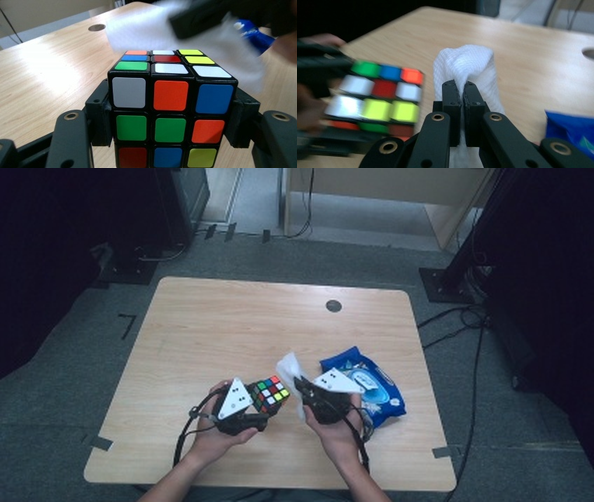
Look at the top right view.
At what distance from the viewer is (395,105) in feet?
0.353

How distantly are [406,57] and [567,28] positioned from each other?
4.894 feet

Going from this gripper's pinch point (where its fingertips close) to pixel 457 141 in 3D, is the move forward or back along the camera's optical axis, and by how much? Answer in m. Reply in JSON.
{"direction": "back", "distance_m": 0.032}

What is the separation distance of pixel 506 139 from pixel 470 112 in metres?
0.023

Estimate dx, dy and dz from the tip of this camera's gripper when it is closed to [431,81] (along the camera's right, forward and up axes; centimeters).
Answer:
(-3.4, 18.0, 1.1)

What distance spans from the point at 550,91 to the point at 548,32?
21.5cm

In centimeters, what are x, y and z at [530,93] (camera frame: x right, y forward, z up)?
(14.2, 25.1, -1.5)

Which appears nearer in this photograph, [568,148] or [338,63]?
[568,148]

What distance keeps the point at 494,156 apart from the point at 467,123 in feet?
0.065

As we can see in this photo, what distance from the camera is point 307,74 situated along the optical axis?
129 mm

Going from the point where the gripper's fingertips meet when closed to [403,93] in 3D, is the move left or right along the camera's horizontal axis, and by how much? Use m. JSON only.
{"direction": "left", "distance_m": 0.040}

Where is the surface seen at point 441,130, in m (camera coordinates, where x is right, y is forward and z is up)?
(-0.001, 0.061, -0.018)

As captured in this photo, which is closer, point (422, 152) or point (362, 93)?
point (422, 152)

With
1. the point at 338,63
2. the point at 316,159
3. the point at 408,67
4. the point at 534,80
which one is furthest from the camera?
the point at 408,67

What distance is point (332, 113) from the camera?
0.306 feet

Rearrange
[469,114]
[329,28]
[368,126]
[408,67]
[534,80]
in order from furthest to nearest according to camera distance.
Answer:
1. [329,28]
2. [408,67]
3. [534,80]
4. [368,126]
5. [469,114]

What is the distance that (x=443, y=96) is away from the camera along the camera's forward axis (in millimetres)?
84

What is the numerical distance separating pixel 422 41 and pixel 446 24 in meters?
0.117

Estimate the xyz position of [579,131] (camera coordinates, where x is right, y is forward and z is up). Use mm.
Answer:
(154, 173, -54)

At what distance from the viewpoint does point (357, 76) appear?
0.114 meters

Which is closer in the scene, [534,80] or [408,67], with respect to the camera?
[534,80]

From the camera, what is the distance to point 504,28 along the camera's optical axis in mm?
416

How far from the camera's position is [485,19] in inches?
18.56

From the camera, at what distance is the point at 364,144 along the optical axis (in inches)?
3.87

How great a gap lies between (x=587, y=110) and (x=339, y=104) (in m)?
0.301

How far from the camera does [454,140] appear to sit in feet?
0.264

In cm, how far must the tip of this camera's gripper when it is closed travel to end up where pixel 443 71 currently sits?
2.5
